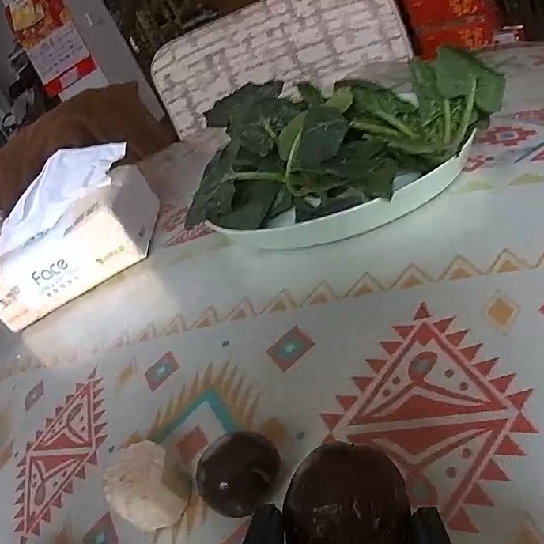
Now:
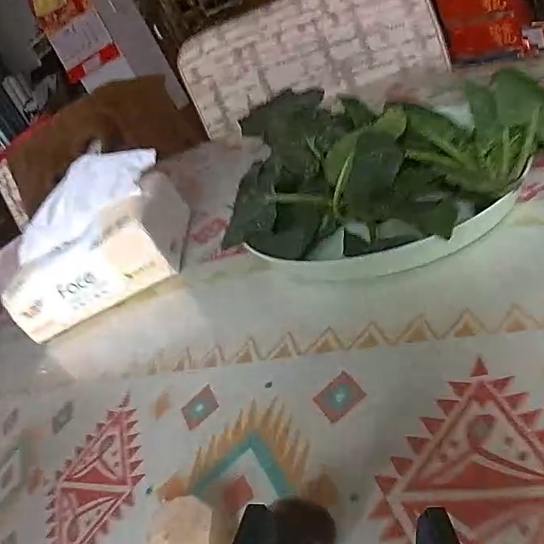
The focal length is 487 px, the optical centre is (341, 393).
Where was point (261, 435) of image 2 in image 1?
[216, 388]
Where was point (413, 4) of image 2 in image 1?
[379, 6]
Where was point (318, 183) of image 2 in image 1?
[273, 161]
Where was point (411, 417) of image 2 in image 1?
[357, 360]
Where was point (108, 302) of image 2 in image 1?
[80, 288]
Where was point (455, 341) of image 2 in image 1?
[401, 291]
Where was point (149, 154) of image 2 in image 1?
[120, 148]
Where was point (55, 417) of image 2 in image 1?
[27, 395]
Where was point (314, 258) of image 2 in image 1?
[268, 227]
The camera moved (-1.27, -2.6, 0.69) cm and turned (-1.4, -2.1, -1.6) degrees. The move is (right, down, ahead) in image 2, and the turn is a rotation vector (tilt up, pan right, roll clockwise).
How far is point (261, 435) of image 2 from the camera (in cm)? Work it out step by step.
Match in image 1: (216, 388)
Lens distortion: small
Without the rotation = (216, 388) rotated by (1.4, 2.1, 1.6) degrees = (235, 373)
Parallax in y = 373 − 435 = -62 px
Pixels from centre = 373 − 393 = -20 px
Depth = (focal length × move down − pixels from centre × move ahead) / parallax = (487 × (-2.6) − (-20) × 0.69) / (-62) = (-1266.2 − (-13.8)) / (-62) = -1252.4 / (-62) = 20.2 cm
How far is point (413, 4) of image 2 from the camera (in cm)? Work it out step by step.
Match in image 1: (379, 6)
Lens distortion: too large to triangulate
Depth by eye ≈ 54.3 cm
